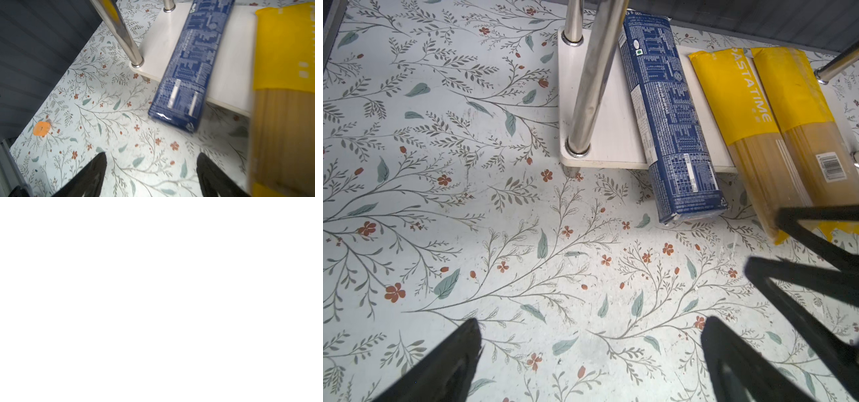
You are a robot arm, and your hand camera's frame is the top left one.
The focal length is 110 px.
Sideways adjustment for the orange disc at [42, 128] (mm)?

left 324 millimeters

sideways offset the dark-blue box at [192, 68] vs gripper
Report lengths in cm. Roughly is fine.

right 6 centimeters

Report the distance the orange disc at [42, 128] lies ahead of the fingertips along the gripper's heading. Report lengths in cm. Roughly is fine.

about 19 centimeters

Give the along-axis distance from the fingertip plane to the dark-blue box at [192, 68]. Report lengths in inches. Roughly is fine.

about 4 inches

